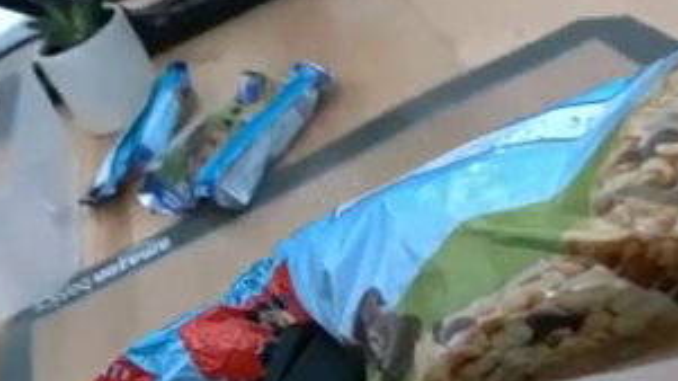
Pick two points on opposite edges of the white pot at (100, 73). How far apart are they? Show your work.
Physical span ≈ 7.3 cm
Edges: (66, 103), (145, 50)
Span in the image = √((145 − 66)² + (103 − 50)²) = 95 px
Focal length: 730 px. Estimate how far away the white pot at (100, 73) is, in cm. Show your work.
Distance = focal length × physical span / span in the image = 730 × 7.3 / 95 = 56.1 cm
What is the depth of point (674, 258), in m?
0.07
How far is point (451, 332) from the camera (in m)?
0.08
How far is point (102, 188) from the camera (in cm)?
49.8
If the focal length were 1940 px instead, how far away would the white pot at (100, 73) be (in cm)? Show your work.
Distance = focal length × physical span / span in the image = 1940 × 7.3 / 95 = 149.1 cm
